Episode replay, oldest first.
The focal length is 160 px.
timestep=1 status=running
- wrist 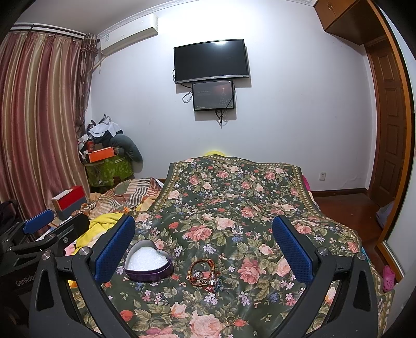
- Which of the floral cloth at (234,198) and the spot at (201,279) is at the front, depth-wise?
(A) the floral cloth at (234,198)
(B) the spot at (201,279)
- B
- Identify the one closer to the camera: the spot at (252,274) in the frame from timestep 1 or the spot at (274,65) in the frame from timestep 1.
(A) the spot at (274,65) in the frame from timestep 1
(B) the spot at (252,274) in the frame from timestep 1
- B
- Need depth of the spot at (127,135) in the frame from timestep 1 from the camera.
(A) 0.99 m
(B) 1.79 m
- B
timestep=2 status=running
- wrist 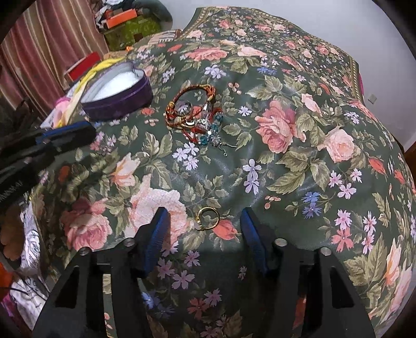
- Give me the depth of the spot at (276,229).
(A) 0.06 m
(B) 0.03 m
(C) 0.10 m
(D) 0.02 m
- C
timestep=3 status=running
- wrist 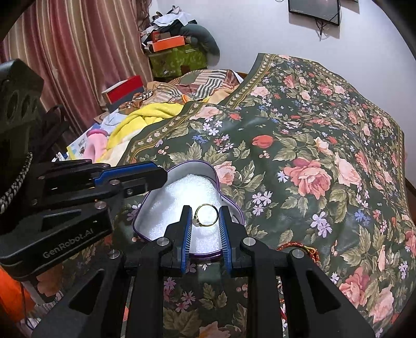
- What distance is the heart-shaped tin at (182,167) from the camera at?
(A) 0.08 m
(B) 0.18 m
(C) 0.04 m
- B
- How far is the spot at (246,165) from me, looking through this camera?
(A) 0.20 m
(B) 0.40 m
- A
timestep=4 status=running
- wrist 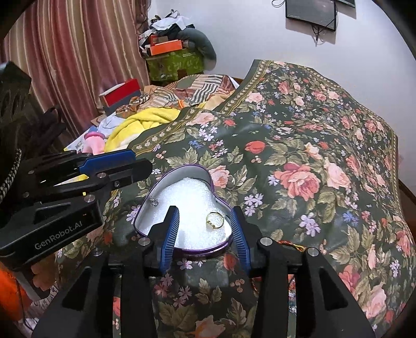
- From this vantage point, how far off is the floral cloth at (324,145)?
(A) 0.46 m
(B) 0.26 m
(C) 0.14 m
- B
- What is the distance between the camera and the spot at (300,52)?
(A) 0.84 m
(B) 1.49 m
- A
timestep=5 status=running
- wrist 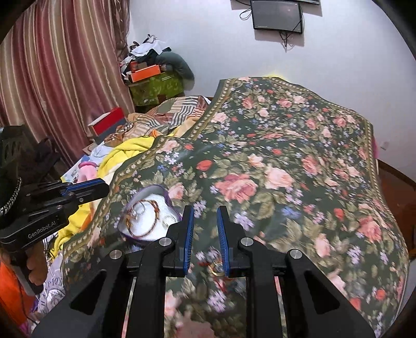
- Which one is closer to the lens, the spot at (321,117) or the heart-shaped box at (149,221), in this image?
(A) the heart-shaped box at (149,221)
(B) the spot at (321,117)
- A
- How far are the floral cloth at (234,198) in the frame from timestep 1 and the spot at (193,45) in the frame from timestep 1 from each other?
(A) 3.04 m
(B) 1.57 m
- B
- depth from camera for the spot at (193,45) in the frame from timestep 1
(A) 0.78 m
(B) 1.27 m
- B
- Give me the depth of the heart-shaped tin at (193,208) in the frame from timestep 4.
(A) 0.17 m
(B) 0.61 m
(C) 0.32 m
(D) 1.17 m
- A
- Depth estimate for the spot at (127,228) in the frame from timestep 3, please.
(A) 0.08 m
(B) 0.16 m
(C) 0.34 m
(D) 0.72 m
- B
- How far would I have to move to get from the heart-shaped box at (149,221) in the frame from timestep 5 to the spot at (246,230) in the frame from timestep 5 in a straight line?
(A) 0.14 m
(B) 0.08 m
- A
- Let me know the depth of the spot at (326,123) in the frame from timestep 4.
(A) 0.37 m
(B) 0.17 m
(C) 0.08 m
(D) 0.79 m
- A
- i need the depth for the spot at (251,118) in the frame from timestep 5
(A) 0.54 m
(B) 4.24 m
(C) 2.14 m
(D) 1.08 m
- A
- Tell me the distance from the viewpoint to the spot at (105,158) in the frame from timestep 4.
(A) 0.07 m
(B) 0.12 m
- B
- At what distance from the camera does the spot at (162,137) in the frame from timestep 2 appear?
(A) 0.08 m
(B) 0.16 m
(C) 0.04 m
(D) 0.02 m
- B
